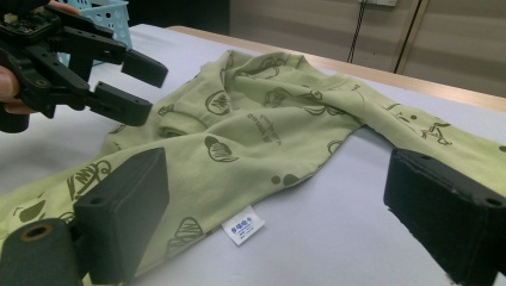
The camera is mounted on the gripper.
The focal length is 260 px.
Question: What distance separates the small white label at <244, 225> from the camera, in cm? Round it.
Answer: Around 18 centimetres.

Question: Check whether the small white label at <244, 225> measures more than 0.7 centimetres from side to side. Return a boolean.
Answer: True

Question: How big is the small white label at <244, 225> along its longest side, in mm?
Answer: Around 25 millimetres.

